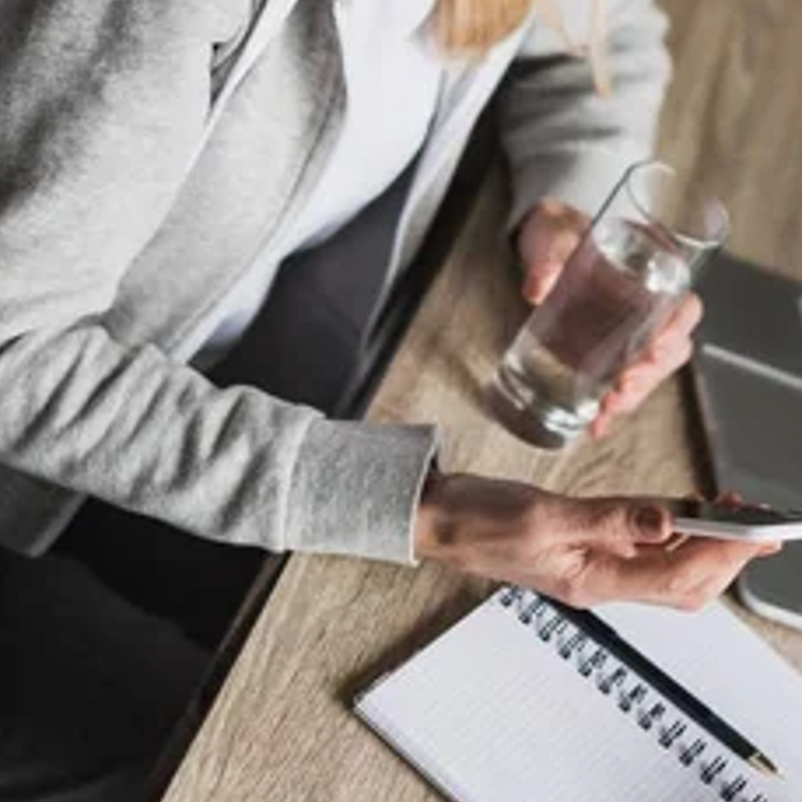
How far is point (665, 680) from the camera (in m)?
1.24
